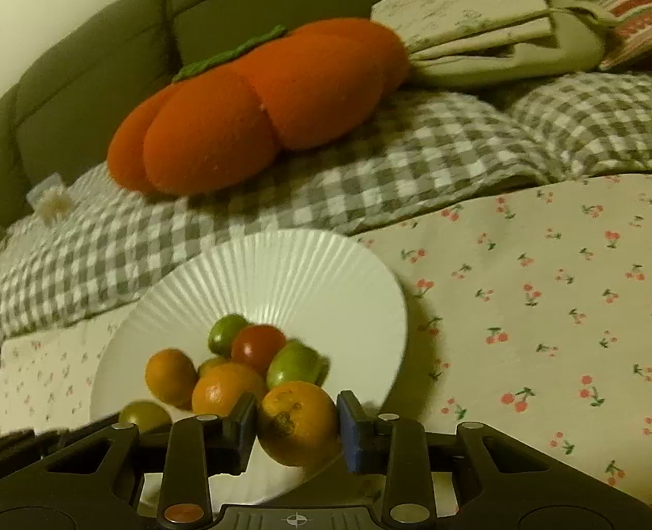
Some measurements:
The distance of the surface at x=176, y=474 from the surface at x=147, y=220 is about 0.36 m.
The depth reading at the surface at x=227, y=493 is 0.15 m.
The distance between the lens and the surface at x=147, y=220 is 0.38 m.
